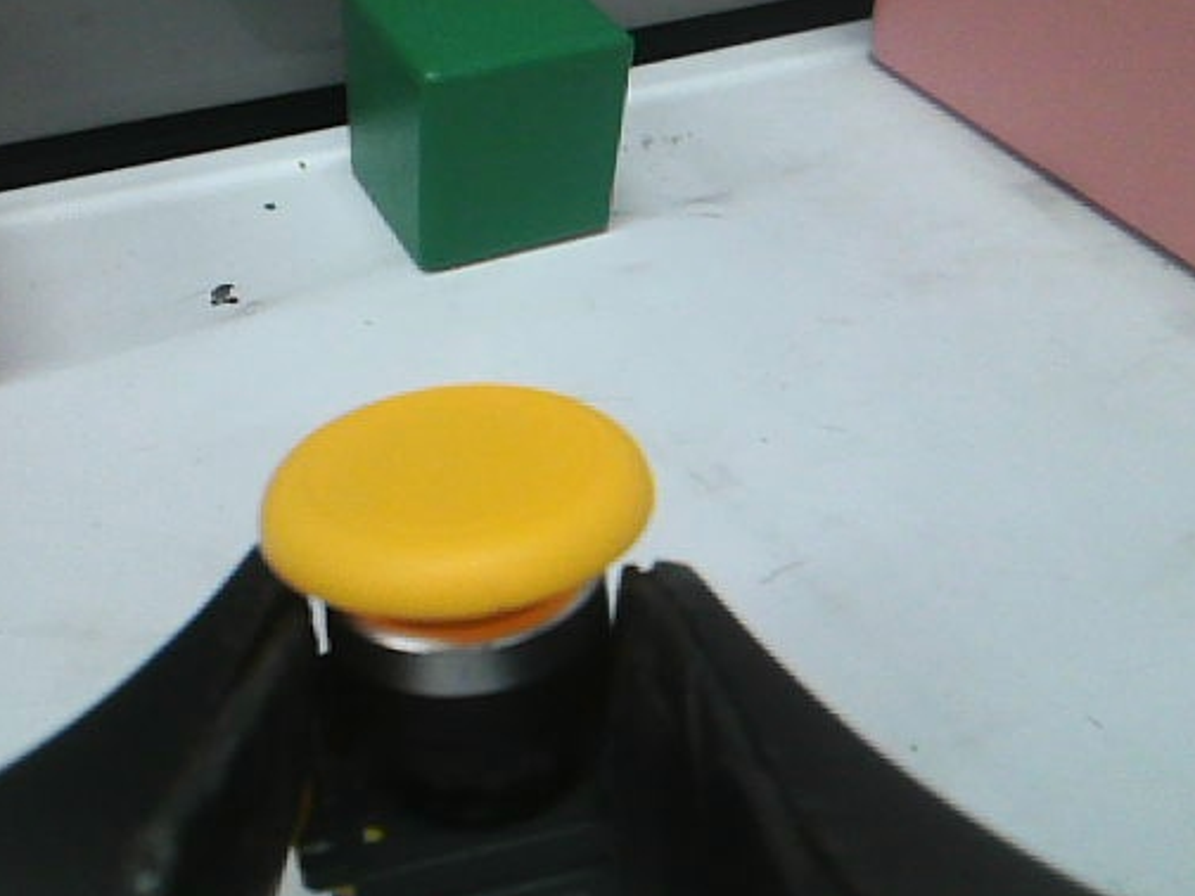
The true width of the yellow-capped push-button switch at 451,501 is 36 millimeters.
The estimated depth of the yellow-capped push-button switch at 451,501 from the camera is 105 millimeters.
